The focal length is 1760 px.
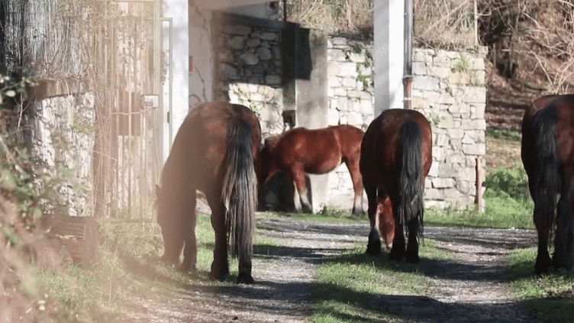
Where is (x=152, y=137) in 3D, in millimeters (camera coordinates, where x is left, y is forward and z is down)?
(1529, 19939, -269)

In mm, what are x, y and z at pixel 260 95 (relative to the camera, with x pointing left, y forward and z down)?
(481, 32064, -1212)

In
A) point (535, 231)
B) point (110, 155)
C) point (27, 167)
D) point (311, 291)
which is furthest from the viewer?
point (535, 231)

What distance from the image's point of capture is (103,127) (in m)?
17.8

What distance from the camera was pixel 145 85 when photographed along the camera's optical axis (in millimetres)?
20244

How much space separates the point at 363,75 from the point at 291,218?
5244 millimetres

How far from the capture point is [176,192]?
50.1 feet

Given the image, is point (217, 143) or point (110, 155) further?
point (110, 155)

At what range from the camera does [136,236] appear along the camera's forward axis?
17.9 m

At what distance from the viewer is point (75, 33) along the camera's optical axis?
17.5 metres

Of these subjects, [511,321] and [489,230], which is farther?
[489,230]

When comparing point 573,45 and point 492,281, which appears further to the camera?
point 573,45

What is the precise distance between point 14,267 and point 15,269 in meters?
0.02

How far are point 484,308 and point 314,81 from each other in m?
19.0

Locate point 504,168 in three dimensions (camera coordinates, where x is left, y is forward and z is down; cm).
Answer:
(-507, 4102, 16)

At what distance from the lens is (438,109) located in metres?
34.3

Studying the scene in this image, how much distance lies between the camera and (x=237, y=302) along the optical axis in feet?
44.0

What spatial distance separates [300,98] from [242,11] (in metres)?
1.94

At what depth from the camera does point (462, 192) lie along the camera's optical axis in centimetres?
3447

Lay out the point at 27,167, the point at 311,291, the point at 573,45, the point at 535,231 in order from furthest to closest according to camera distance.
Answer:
the point at 573,45 > the point at 535,231 > the point at 311,291 > the point at 27,167

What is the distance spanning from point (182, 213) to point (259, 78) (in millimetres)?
16749

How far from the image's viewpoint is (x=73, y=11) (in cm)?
1757

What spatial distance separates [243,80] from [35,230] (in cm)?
2055
